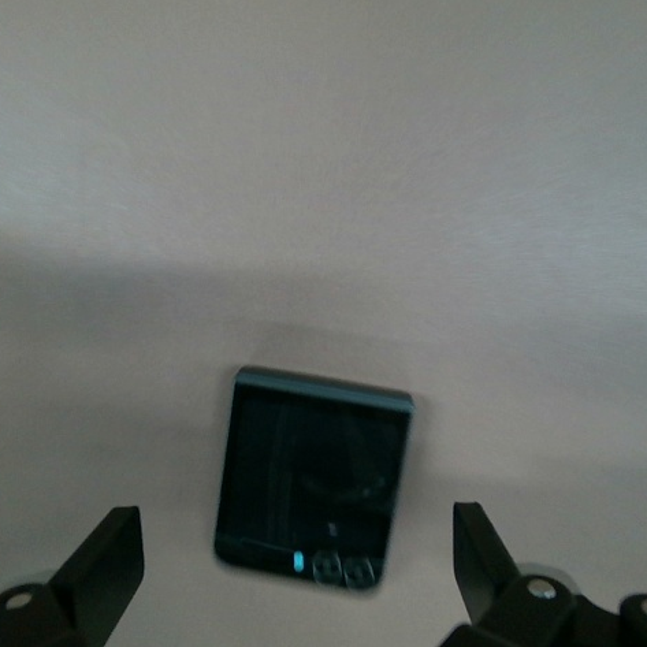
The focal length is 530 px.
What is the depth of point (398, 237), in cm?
20.8
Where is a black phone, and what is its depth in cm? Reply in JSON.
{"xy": [316, 478], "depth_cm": 20.5}
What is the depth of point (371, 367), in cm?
21.4
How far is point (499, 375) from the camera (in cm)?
20.9
